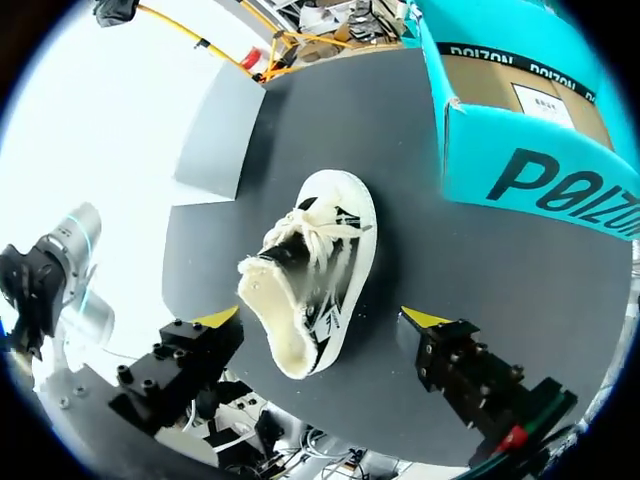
viewer distance to the white shoe located at [311, 269]	18.0cm
relative depth the point at [242, 405] wrt the point at [478, 169]	113.0cm
closer: the point at [267, 381] or the point at [408, 202]	the point at [408, 202]
